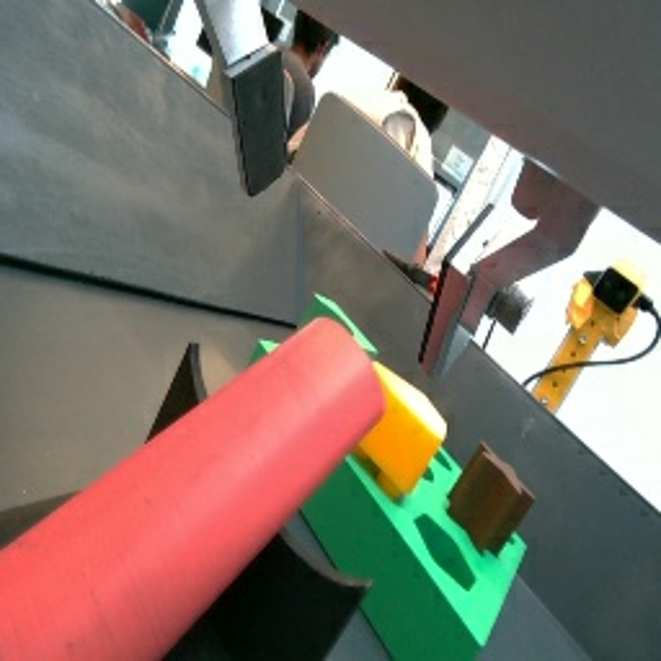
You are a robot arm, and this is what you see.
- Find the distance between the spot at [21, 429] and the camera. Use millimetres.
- 204 mm.
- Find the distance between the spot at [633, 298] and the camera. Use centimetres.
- 50.3 cm.
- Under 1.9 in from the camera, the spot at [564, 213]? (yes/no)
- No.
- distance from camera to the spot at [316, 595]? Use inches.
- 6.4 in.
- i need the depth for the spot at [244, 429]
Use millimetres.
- 157 mm.
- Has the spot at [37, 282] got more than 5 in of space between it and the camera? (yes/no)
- Yes.
